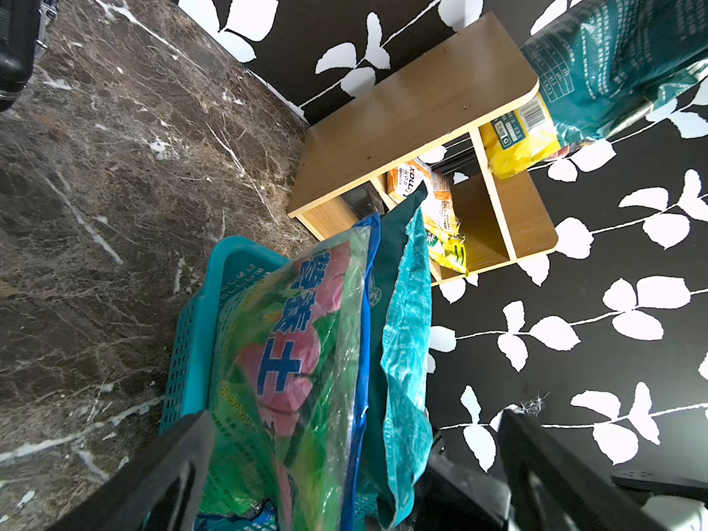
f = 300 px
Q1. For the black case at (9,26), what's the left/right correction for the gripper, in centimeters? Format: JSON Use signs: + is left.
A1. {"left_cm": 23.8}

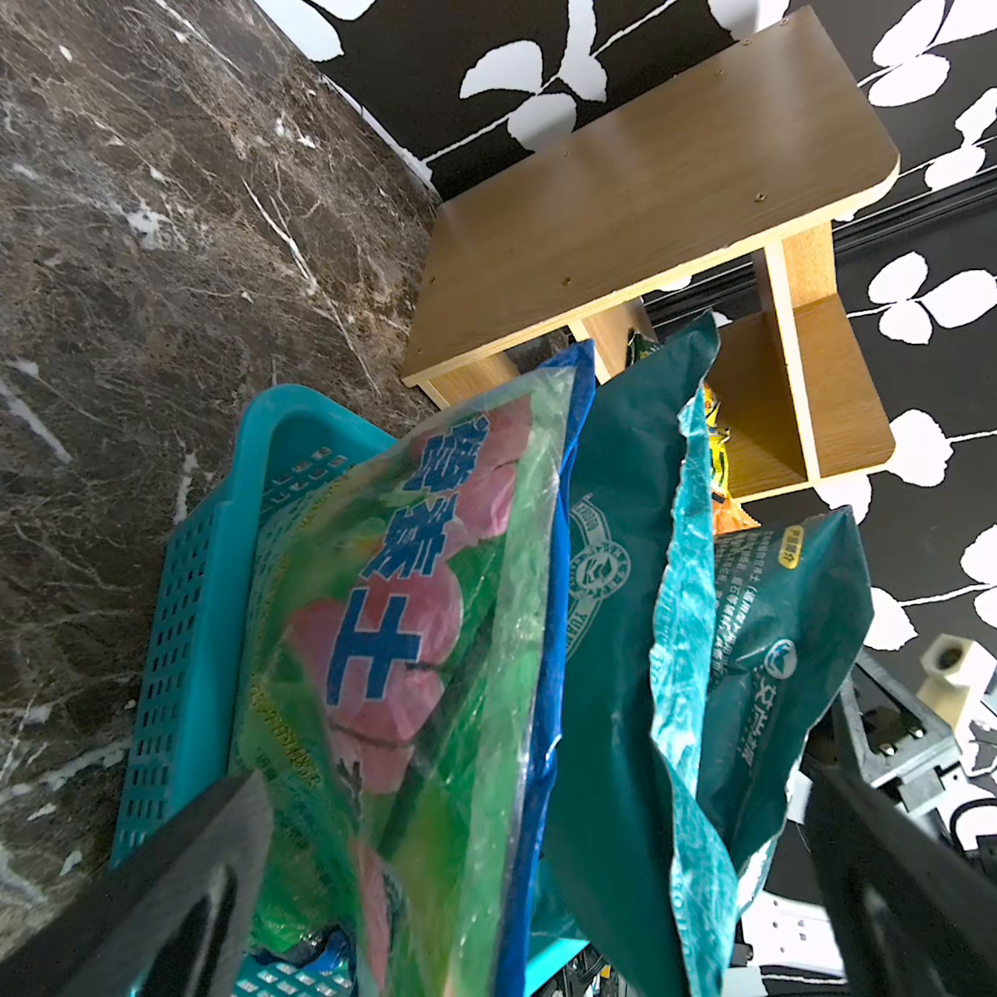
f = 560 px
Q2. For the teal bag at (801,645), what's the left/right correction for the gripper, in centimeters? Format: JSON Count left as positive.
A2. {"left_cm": -9.4}

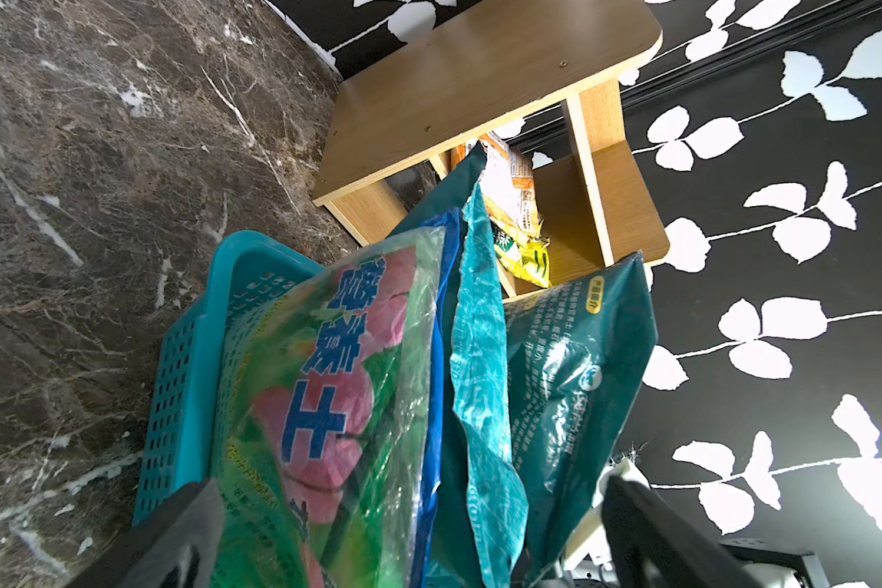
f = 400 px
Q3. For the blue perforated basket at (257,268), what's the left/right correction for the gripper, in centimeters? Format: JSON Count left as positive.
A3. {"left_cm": 10.3}

